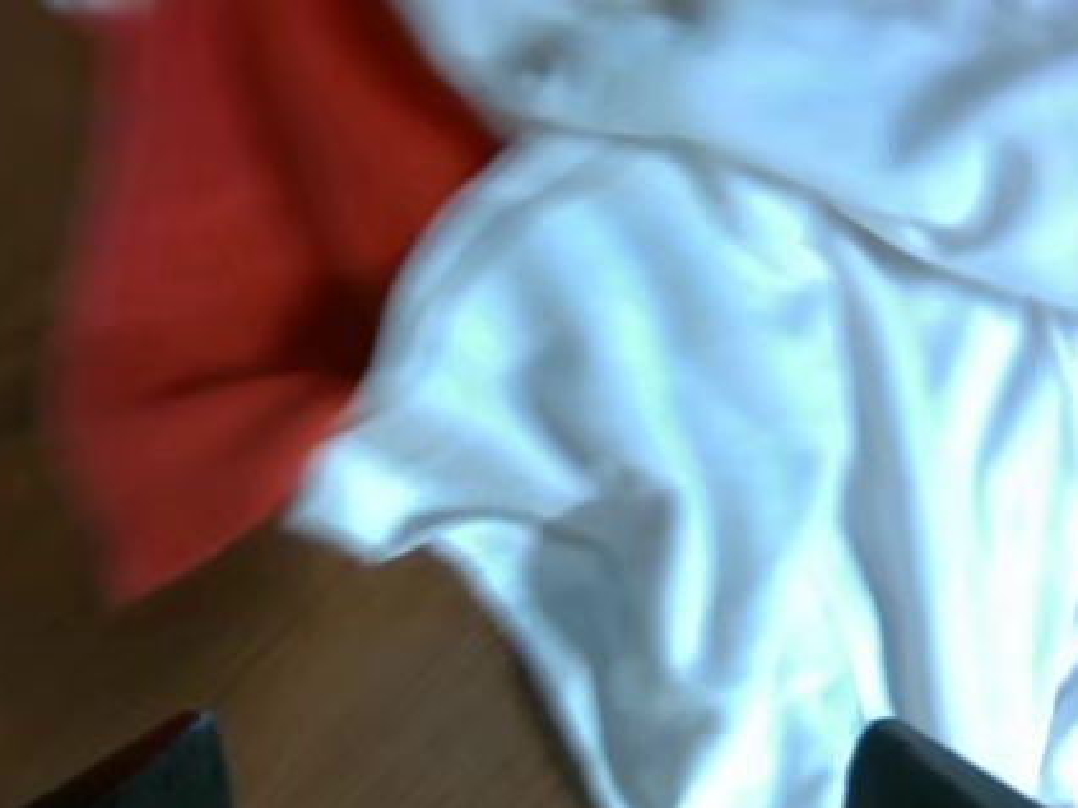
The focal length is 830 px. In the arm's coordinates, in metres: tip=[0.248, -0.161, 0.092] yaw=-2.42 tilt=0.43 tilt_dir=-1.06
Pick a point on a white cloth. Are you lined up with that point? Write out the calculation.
White cloth: pixel (857, 429)
Where the gripper would land: (494, 602)
Error right in the image ~ 0.089 m
Error up in the image ~ 0.042 m
Image right, in the arm's axes = (cos(yaw), sin(yaw)) = (cos(-2.42), sin(-2.42)) = (-0.751, -0.661)
Image up, in the arm's axes = (-sin(yaw), cos(yaw)) = (0.661, -0.751)
Move = error right * image right + error up * image up = 0.089 * (-0.751, -0.661) + 0.042 * (0.661, -0.751) = (-0.039, -0.090) m
New position = tip + move = (0.248, -0.161) + (-0.039, -0.090) = (0.209, -0.251) m
Distance to move = sqrt((-0.039)**2 + (-0.090)**2) = 0.098 m
Lined up (within 0.02 m)? 0.098 >= 0.02, so no
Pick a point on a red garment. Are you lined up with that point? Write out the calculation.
Red garment: pixel (291, 144)
Where the gripper would land: (494, 602)
Error right in the image ~ -0.048 m
Error up in the image ~ 0.105 m
Image right, in the arm's axes = (cos(yaw), sin(yaw)) = (cos(-2.42), sin(-2.42)) = (-0.751, -0.661)
Image up, in the arm's axes = (-sin(yaw), cos(yaw)) = (0.661, -0.751)
Move = error right * image right + error up * image up = -0.048 * (-0.751, -0.661) + 0.105 * (0.661, -0.751) = (0.105, -0.047) m
New position = tip + move = (0.248, -0.161) + (0.105, -0.047) = (0.353, -0.208) m
Distance to move = sqrt(0.105**2 + (-0.047)**2) = 0.115 m
Lined up (within 0.02 m)? 0.115 >= 0.02, so no
